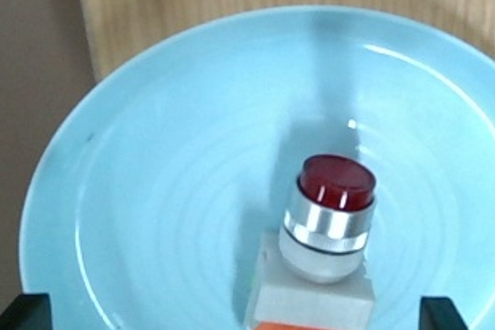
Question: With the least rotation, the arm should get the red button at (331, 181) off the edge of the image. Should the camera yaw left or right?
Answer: Left

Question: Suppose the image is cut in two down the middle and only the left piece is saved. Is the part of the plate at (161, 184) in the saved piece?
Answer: Yes

